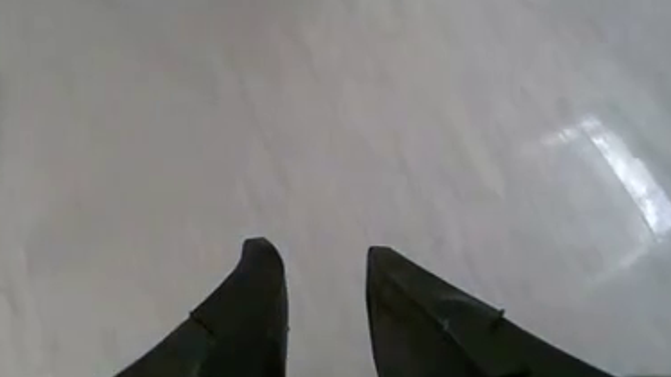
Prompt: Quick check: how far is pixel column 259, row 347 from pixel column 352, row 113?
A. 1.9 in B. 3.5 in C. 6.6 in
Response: C

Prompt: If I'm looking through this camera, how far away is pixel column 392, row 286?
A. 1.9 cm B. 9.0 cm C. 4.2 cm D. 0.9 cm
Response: B

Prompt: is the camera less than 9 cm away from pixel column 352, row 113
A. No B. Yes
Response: A

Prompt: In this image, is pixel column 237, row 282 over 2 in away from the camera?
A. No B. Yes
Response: B

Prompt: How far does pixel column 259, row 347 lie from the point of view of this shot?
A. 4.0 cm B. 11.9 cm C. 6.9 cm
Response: C

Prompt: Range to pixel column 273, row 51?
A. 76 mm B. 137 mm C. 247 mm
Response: C

